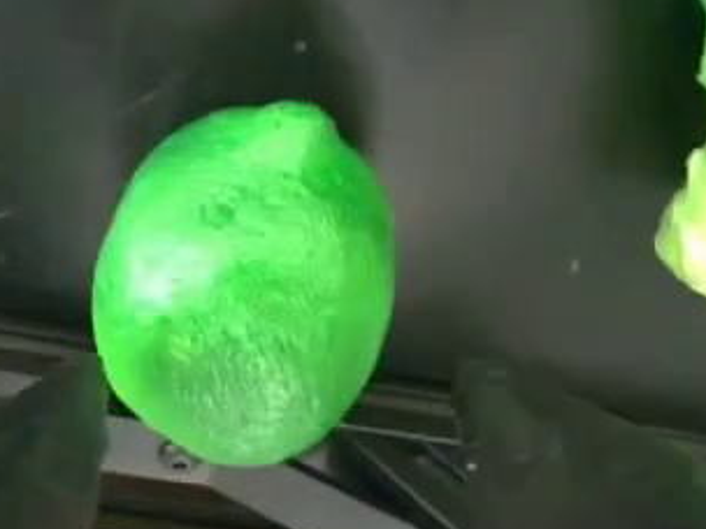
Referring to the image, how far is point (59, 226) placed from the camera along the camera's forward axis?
5.74 inches

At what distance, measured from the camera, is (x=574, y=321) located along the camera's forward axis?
0.179 m

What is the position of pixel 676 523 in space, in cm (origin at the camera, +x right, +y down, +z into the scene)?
(2.6, 2.2, 6.8)

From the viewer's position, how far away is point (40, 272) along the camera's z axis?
0.152 meters

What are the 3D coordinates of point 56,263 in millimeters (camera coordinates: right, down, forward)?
(-63, 0, 152)

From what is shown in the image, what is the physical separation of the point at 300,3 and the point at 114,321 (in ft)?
0.199

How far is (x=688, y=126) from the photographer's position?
149mm

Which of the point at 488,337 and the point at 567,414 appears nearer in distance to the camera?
the point at 567,414

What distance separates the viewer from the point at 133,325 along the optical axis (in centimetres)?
10.7

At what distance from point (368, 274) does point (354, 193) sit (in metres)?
0.012

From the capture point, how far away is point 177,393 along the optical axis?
0.107 m

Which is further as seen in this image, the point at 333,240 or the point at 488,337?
the point at 488,337

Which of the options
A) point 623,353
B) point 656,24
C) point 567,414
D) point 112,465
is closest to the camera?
point 567,414

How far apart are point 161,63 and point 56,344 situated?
0.068 metres

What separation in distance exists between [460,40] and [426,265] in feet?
0.161

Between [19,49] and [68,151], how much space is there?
2.1 centimetres

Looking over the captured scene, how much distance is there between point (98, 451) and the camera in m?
0.093

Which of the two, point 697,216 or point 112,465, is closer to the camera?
point 697,216

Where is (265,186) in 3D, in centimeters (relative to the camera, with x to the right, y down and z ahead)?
(-1.3, -1.1, 10.9)

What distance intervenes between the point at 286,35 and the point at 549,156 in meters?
0.056

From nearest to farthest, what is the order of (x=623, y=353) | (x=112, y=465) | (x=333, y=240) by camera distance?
(x=333, y=240) < (x=112, y=465) < (x=623, y=353)

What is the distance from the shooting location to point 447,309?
0.172m

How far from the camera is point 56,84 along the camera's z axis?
127 millimetres
